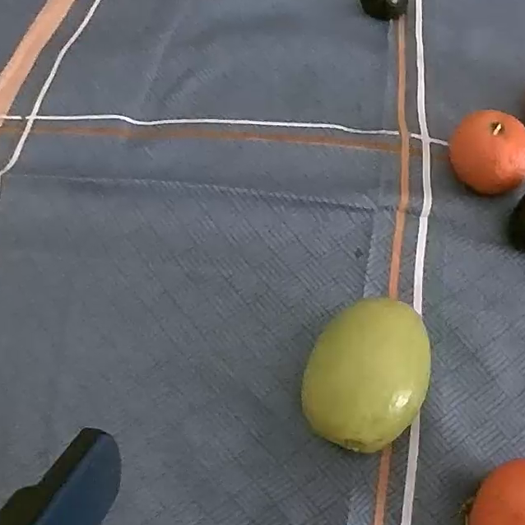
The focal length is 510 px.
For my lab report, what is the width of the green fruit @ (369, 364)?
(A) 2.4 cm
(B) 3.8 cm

(B)

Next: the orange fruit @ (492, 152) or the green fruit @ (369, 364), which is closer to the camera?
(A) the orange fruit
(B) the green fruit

(B)

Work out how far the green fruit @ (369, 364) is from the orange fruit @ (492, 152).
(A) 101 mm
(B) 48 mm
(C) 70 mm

(A)

